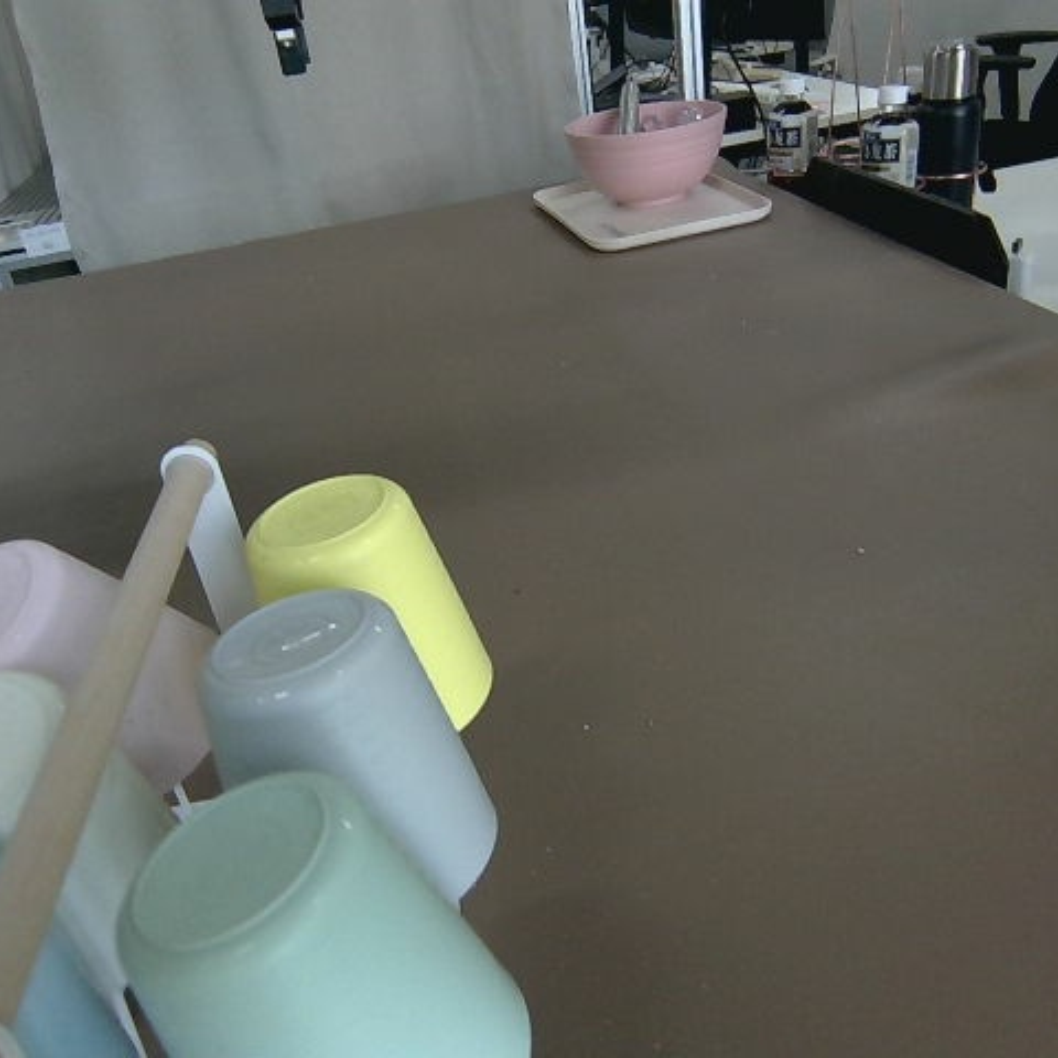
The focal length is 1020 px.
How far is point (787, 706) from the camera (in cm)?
46.7
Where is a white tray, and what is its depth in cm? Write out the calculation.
Location: (607, 225)
Opposite edges: (555, 218), (771, 207)
Apparent span = sqrt((771 - 555)**2 + (218 - 207)**2) = 216 px
True span ~ 25.5 cm
Distance from the camera = focal length * true span / apparent span = 1020 * 25.5 / 216 = 120.4 cm
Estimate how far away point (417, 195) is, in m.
1.967
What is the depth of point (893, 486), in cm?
61.7
